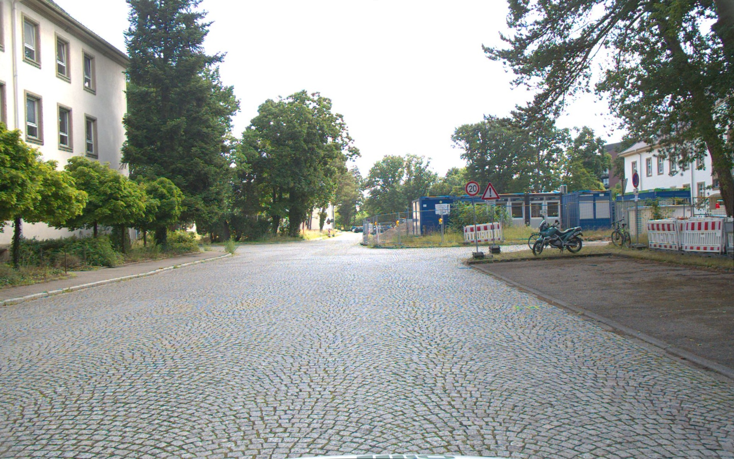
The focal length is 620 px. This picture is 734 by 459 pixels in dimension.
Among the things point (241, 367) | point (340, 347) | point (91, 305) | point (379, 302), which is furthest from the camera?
point (91, 305)

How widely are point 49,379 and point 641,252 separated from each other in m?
20.0

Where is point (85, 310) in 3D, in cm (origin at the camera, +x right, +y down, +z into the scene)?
(-578, 162, 1241)

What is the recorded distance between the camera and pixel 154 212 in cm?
3127

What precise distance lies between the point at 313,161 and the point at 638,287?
193ft

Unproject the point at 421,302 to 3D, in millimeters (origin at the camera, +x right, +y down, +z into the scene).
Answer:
(948, 1452, 12209)

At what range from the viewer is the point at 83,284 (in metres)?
19.3

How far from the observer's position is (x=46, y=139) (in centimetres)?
3007

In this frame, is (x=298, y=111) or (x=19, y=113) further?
(x=298, y=111)

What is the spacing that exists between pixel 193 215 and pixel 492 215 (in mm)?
18959

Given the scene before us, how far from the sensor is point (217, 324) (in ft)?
32.2

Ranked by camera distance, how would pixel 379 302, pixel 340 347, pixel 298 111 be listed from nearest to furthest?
pixel 340 347, pixel 379 302, pixel 298 111

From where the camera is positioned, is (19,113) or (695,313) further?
(19,113)

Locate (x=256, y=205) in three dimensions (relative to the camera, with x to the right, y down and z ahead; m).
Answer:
(-13.57, -2.29, 71.80)

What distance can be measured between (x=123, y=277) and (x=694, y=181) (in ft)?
201

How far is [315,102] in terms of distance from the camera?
74967 millimetres

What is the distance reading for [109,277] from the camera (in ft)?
72.4

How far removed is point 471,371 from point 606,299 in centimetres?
655

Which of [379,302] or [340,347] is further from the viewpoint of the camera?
[379,302]

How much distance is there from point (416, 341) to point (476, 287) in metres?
7.51

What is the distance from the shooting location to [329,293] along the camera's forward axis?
1401 cm

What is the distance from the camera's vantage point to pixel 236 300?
41.8 feet

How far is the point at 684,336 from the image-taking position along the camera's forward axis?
8237mm
